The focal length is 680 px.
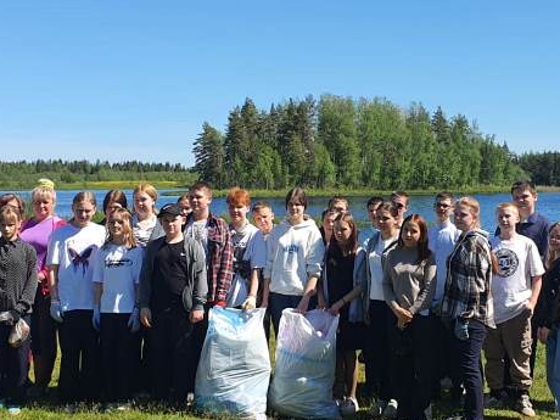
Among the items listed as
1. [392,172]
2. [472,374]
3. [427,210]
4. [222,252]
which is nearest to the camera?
[472,374]

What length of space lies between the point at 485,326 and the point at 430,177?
239ft

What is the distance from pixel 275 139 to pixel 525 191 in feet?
219

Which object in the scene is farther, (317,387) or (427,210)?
(427,210)

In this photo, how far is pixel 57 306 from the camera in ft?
21.3

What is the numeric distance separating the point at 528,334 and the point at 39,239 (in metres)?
4.86

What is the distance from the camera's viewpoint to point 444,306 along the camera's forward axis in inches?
222

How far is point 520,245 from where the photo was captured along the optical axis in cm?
605

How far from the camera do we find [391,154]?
76285 mm

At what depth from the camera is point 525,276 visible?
241 inches

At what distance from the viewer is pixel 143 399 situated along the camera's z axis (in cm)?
664

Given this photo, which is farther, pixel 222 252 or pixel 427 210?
pixel 427 210

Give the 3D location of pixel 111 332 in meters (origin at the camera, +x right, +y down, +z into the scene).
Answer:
(-1.50, 1.12, 6.38)

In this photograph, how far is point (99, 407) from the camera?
6.39 m

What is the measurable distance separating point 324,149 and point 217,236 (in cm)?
6545

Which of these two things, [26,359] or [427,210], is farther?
[427,210]

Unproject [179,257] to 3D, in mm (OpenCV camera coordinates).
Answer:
(-881, 431, 6276)

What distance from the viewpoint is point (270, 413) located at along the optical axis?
6.33 metres

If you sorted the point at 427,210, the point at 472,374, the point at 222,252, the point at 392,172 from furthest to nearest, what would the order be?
the point at 392,172
the point at 427,210
the point at 222,252
the point at 472,374

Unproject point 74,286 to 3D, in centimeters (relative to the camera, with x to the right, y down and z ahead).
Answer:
(-181, 69, 640)

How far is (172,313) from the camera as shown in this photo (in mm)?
6348

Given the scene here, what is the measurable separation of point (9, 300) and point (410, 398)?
3.64m

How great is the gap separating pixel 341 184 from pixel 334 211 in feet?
222
